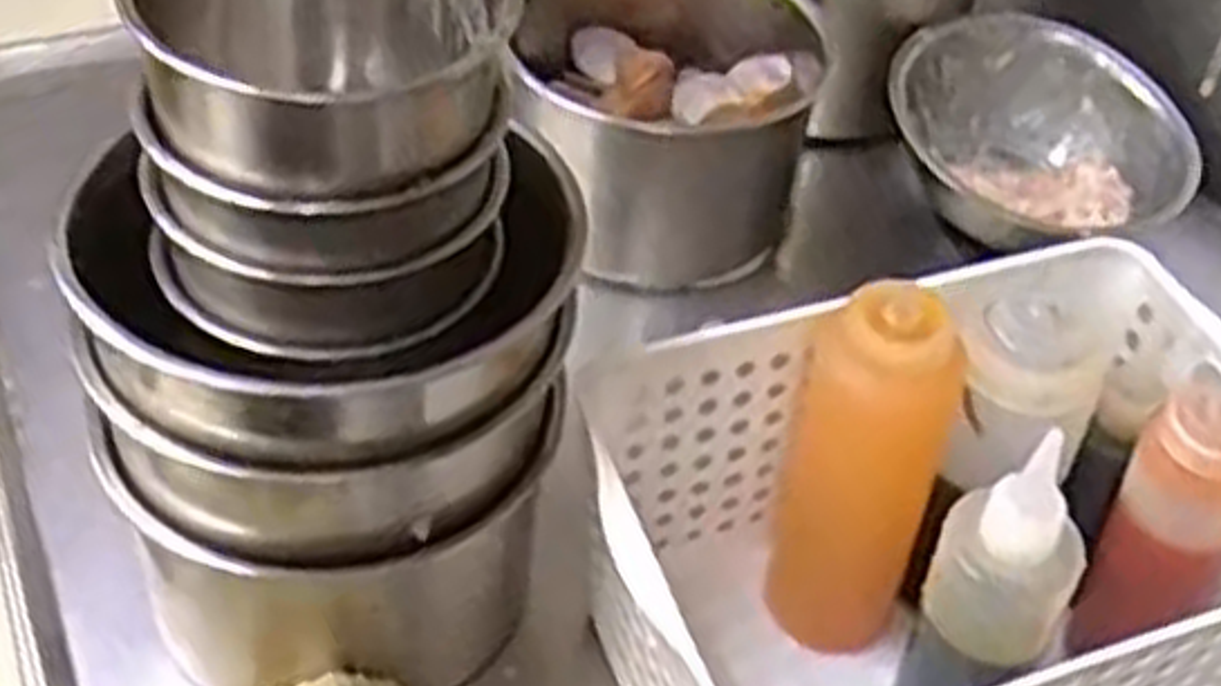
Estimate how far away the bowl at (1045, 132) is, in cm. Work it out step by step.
Edges: (897, 132), (1194, 132)
Physical size ≈ 17.2 cm
Apparent size = 1194 − 897 = 297 px
Focal length ≈ 1500 px
Depth = focal length × physical size / apparent size = 1500 × 17.2 / 297 = 86.9 cm
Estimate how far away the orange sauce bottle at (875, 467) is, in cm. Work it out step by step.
Edges: (915, 282), (798, 642)
Physical size ≈ 15.3 cm
Apparent size = √((915 − 798)² + (642 − 282)²) = 379 px
Depth = focal length × physical size / apparent size = 1500 × 15.3 / 379 = 60.6 cm
